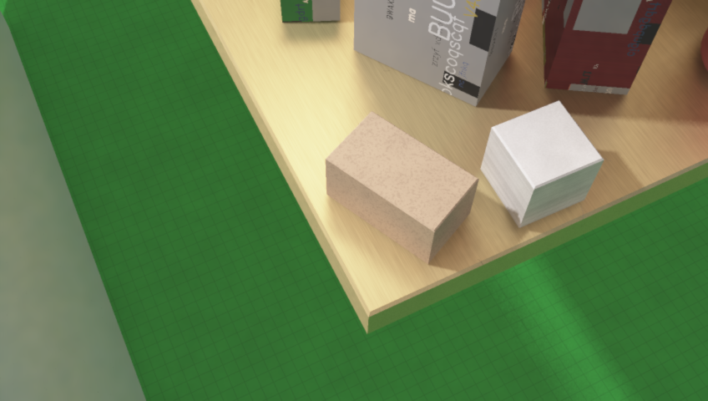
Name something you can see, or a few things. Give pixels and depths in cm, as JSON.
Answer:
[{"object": "cube", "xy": [540, 163], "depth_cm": 46.5}]

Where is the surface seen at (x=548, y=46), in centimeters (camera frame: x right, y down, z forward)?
(13.1, -10.3, 54.8)

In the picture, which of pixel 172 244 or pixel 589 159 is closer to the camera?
pixel 589 159

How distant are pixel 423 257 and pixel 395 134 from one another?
7.4 cm

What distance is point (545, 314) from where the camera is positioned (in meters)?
1.342

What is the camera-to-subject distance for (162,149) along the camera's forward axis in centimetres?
150.0

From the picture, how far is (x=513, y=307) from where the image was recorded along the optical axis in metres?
1.348

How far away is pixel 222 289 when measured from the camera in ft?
4.458

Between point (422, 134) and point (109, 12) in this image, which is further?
point (109, 12)

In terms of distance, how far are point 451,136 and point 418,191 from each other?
3.28 inches

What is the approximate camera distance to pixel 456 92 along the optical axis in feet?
1.779

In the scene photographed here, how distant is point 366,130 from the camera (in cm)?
48.2

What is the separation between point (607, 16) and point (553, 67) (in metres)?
0.054

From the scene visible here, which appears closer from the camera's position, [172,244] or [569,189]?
[569,189]

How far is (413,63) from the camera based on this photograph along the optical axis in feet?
1.780

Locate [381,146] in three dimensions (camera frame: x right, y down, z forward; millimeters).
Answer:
(16, -31, 477)

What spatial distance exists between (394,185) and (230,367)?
2.945 ft

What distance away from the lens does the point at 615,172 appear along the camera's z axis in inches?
20.41
